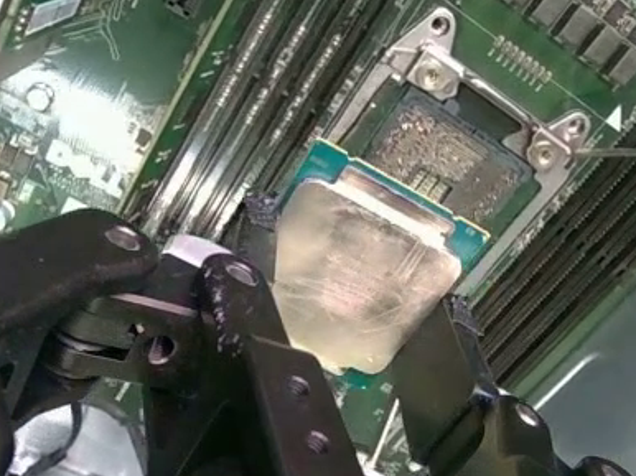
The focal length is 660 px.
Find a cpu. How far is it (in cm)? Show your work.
Location: (368, 277)
Edge pixels: (275, 223), (429, 312)
Size in the image = sqrt((429 - 275)^2 + (312 - 223)^2) = 178 px
Physical size ≈ 4.1 cm
Distance from the camera = focal length * physical size / size in the image = 660 * 4.1 / 178 = 15.2 cm
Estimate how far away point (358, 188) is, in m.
0.138
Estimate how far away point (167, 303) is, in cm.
10.5
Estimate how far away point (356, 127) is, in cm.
20.8
